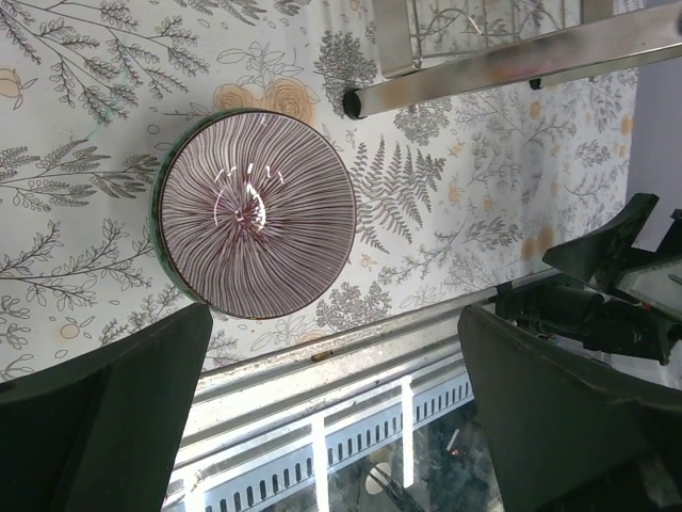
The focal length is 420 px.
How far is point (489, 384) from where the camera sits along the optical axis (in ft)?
0.401

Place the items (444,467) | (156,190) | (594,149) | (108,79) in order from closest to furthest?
(156,190) < (108,79) < (444,467) < (594,149)

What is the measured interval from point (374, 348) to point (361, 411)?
0.060 m

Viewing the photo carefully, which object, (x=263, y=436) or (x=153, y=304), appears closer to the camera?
(x=153, y=304)

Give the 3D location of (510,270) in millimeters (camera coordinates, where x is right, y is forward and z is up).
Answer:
(202, 497, -10)

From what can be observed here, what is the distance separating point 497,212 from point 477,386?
1.200 feet

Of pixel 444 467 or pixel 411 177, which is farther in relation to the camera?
pixel 444 467

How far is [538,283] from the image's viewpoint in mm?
523

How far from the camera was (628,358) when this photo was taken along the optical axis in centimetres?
43.5

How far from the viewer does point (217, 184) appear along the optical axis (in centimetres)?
25.2

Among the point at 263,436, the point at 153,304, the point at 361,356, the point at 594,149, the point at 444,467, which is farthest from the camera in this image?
the point at 594,149

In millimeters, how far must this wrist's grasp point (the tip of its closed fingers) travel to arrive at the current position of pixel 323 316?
199

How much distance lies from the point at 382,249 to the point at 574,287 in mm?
340

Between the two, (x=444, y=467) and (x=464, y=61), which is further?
(x=444, y=467)

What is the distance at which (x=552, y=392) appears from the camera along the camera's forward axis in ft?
0.284

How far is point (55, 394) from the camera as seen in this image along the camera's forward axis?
0.071 m

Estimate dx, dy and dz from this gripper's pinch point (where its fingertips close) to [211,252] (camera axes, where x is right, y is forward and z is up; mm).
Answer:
(-76, 103, 24)

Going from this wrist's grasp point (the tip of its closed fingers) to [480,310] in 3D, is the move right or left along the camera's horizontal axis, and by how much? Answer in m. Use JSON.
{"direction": "right", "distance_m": 0.049}

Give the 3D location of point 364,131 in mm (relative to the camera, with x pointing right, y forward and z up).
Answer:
(18, 343, 108)

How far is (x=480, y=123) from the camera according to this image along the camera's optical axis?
425 millimetres

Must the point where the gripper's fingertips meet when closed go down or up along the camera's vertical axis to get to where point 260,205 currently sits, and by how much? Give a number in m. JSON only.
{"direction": "up", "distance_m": 0.055}

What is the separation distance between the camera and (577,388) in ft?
0.257

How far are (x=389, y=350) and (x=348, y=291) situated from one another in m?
0.081

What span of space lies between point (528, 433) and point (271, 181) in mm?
214

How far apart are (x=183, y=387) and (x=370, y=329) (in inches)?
10.36

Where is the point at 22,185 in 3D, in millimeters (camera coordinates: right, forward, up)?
(-171, 218, 41)

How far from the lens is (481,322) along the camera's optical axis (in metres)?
0.131
